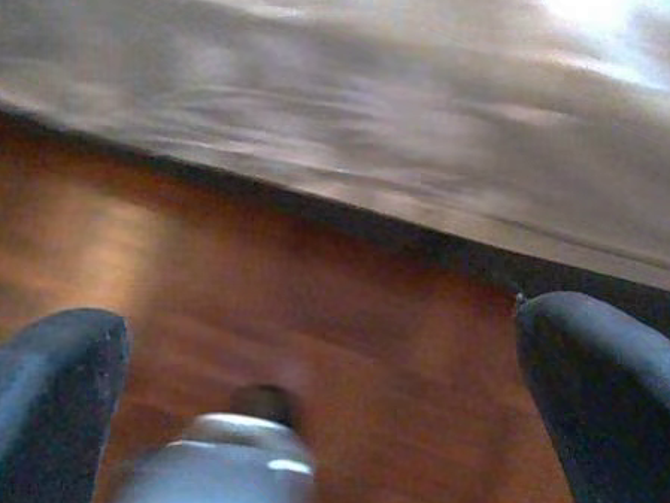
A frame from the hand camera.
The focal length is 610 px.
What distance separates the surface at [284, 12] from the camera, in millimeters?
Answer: It's about 320 mm away.
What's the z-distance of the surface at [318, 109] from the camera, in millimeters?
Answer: 383 mm from the camera.
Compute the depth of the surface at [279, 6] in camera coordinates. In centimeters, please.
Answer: Roughly 31.8 cm from the viewpoint.
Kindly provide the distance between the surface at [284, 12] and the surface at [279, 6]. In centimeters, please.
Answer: I'd say 0.4 cm.
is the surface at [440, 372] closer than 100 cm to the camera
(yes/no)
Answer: Yes
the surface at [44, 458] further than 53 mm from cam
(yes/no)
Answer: Yes
